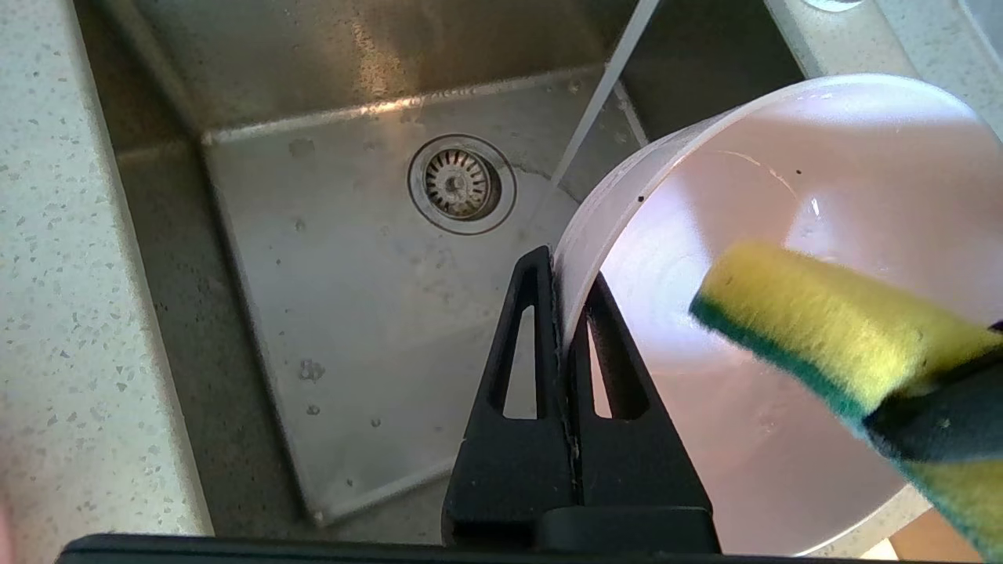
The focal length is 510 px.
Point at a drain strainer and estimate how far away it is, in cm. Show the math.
Location: (461, 178)
Edge pixels: (409, 184), (514, 184)
Size in the image = 514 − 409 = 105 px
True size ≈ 11.4 cm
Distance from the camera = focal length × true size / size in the image = 510 × 11.4 / 105 = 55.4 cm
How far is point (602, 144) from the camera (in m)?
0.61
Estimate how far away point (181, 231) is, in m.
0.34
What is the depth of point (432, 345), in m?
0.49
